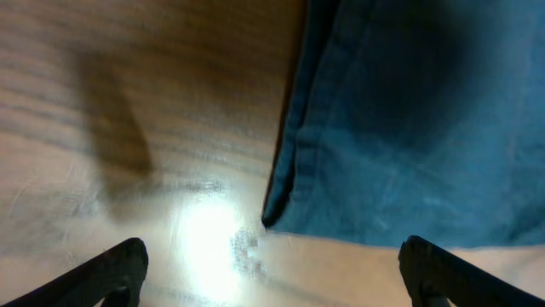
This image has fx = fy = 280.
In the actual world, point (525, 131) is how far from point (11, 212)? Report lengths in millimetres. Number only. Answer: 252
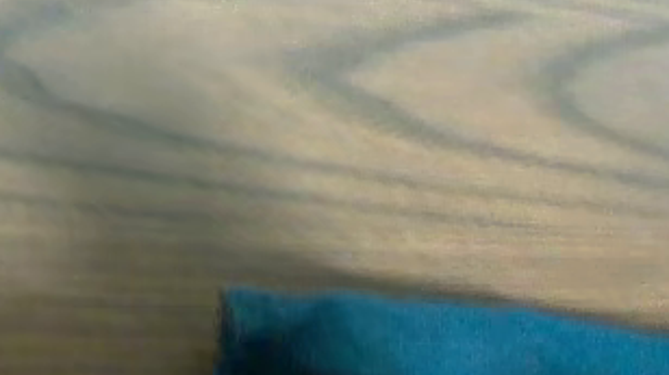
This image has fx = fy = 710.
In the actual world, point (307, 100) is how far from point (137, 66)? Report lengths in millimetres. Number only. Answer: 59
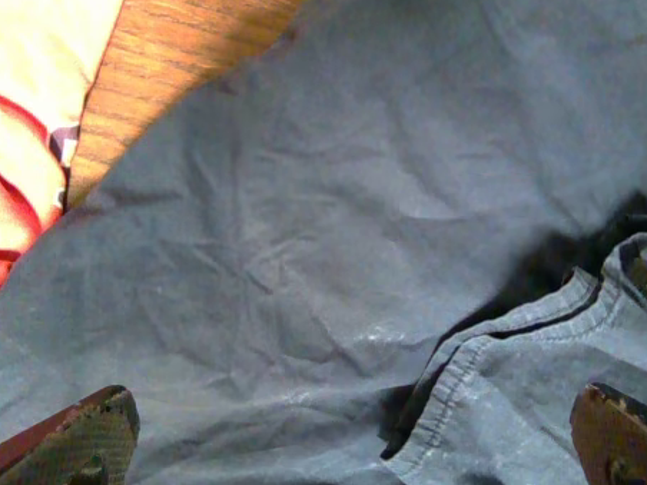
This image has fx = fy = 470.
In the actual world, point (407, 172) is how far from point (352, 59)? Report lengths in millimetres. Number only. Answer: 66
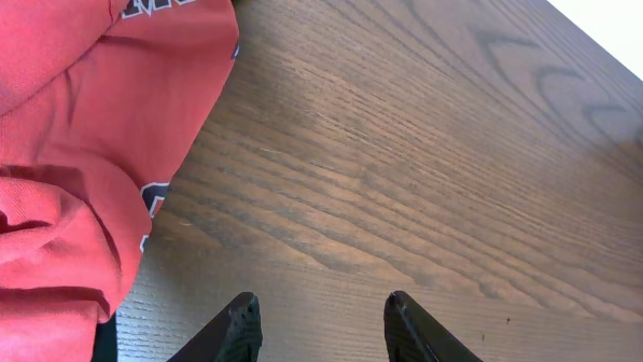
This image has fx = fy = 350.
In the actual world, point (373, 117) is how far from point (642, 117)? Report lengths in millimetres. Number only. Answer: 485
